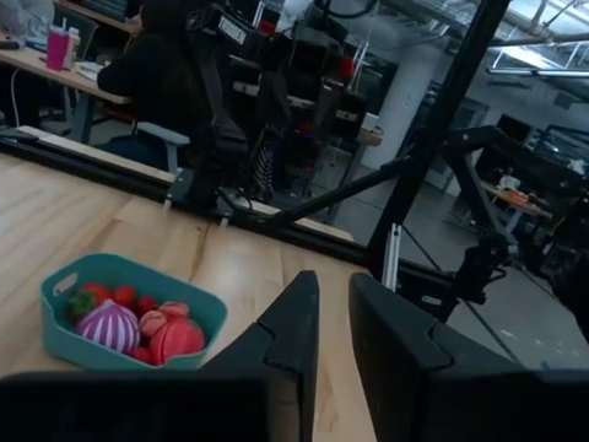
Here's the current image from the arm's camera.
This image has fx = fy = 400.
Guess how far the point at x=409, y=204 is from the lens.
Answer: around 773 mm
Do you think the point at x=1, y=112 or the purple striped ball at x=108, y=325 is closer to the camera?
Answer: the purple striped ball at x=108, y=325
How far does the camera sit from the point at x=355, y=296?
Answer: around 98 mm
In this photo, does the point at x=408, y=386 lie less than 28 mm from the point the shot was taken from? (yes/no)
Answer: no
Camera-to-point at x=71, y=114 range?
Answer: around 2437 mm
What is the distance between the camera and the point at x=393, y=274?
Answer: around 756 mm
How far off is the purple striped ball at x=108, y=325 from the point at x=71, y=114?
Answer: around 2522 mm
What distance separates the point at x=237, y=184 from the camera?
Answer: around 769 mm
